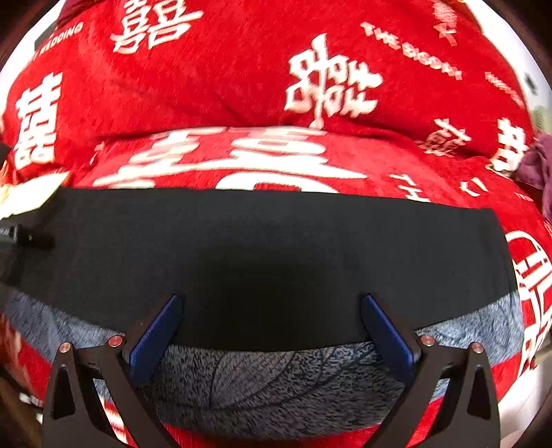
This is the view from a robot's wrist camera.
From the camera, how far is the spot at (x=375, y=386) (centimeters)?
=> Approx. 7.9 centimeters
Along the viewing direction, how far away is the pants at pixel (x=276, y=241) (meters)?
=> Approx. 0.134 meters
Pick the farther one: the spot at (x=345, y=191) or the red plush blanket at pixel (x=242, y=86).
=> The red plush blanket at pixel (x=242, y=86)
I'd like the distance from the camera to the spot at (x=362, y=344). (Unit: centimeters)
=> Approx. 9.5 centimeters
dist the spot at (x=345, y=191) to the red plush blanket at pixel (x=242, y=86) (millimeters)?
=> Approx. 289 millimeters
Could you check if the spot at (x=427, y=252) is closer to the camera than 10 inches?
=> Yes
